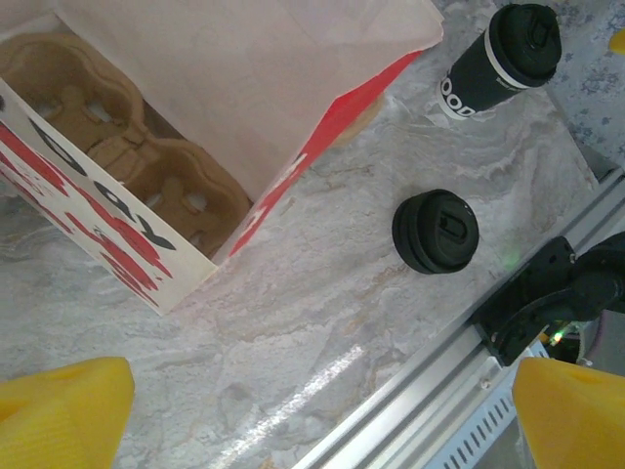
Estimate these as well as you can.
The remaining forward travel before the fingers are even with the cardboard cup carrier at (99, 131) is 23 centimetres.
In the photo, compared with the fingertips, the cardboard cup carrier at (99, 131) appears higher.
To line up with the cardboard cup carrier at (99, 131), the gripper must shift left.
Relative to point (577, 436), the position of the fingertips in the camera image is higher.
